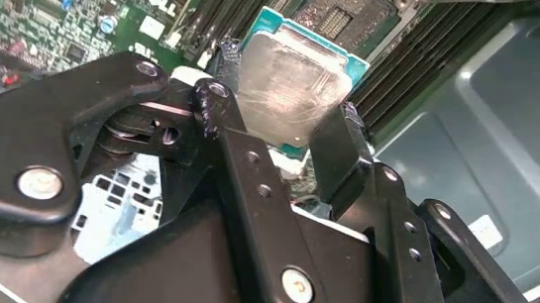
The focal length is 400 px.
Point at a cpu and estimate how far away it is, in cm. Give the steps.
Position in the image: (290, 75)
Endpoints: (238, 56), (329, 110)
Span in pixels = √((329 - 238)² + (110 - 56)²) = 106 px
Actual span ≈ 4.0 cm
Depth = focal length × actual span / span in pixels = 400 × 4.0 / 106 = 15.1 cm
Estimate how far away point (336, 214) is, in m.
0.12
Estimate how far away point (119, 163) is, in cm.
9.8
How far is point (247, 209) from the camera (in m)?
0.07
